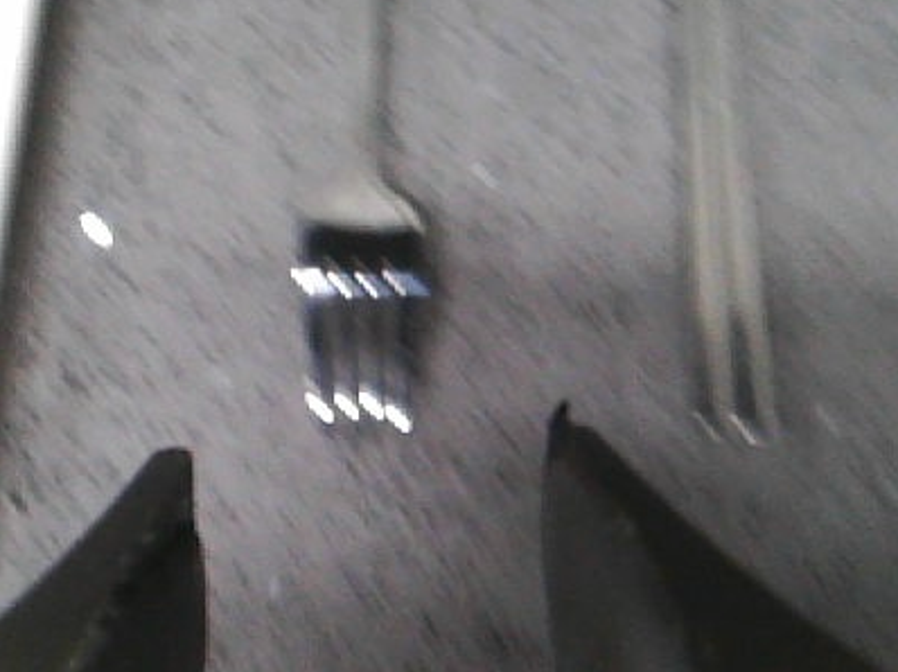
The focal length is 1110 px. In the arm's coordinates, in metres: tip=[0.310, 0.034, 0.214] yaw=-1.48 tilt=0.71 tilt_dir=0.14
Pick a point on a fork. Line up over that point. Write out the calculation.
Fork: at (362, 276)
Going straight down, the gripper lands at: (403, 563)
Gap right in the image ≈ -0.006 m
Gap up in the image ≈ 0.055 m
Image right, in the arm's axes = (cos(yaw), sin(yaw)) = (cos(-1.48), sin(-1.48)) = (0.091, -0.996)
Image up, in the arm's axes = (-sin(yaw), cos(yaw)) = (0.996, 0.091)
Move = gap right × image right + gap up × image up = -0.006 × (0.091, -0.996) + 0.055 × (0.996, 0.091) = (0.054, 0.011) m
Goal = tip + move = (0.310, 0.034) + (0.054, 0.011) = (0.364, 0.045) m
Length of the move = √(0.054² + 0.011²) = 0.055 m
Lined up already (within 0.02 m)? 0.055 ≥ 0.02, so no
